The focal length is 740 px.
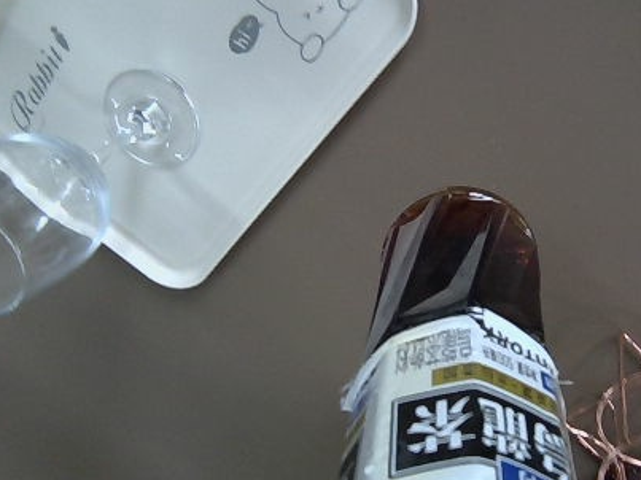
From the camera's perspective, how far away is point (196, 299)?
60.2cm

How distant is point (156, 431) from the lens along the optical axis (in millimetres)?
692

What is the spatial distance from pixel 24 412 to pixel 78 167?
1.348ft

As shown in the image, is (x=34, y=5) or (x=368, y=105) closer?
(x=368, y=105)

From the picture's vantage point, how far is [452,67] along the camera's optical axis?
45.7 centimetres

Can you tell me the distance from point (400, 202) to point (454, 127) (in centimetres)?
6.7

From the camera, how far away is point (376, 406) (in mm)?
197

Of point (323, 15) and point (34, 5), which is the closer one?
point (323, 15)

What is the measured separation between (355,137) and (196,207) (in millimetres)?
138

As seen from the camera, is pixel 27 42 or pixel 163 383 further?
pixel 163 383

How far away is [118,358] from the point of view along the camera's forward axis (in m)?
0.66

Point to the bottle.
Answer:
[462,436]

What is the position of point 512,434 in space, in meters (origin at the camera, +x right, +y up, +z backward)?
(0.046, -0.047, -0.171)

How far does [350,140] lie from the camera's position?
0.50 meters

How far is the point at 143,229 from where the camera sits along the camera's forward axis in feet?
1.91

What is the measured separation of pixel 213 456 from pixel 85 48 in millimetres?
376

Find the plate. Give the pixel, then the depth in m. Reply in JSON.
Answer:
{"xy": [202, 38], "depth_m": 0.495}

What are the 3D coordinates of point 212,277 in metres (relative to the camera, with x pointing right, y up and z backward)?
(-0.084, -0.030, -0.587)

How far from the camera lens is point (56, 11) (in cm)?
51.4
